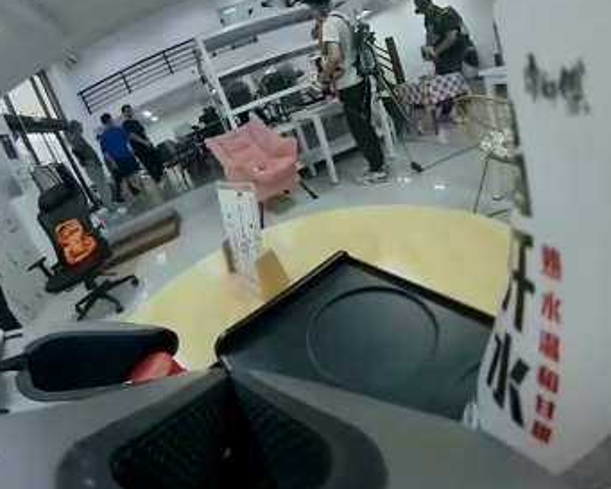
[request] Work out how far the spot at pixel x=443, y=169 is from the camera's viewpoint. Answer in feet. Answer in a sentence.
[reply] It's roughly 7.8 ft from the lens.
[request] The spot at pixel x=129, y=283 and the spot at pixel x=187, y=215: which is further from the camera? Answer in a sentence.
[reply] That would be the spot at pixel x=187, y=215.
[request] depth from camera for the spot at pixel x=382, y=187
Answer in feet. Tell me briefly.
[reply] 7.9 ft, roughly.
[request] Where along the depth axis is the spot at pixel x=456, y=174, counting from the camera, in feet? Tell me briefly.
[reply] Maybe 7.3 ft.
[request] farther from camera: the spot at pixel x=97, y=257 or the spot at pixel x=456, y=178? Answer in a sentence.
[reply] The spot at pixel x=456, y=178 is further.
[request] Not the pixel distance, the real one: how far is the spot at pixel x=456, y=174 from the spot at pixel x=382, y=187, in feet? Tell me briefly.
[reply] Best guess: 2.1 ft.
